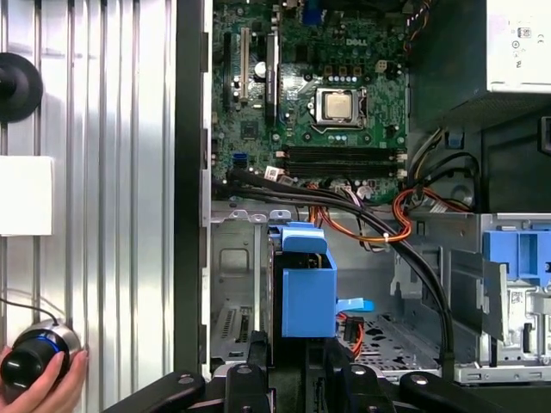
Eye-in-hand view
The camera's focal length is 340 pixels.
Prompt: distance from camera to point x=274, y=318 (mm)? Use a full sentence.
Response: Seen from the camera, point x=274, y=318 lies at a depth of 129 millimetres.

Prompt: Please tell me the depth of point x=31, y=89 as seen from the camera. Answer in mm. Use a full sentence.
Response: As far as I can tell, point x=31, y=89 is 410 millimetres from the camera.

Prompt: Distance from camera to point x=14, y=320: does it exceed 200 millimetres?
Response: yes

Prompt: If I drew a straight line from point x=25, y=104 to point x=14, y=320, how long would it be (mm)? Use a full sentence.
Response: Measured point to point, point x=25, y=104 and point x=14, y=320 are 263 millimetres apart.

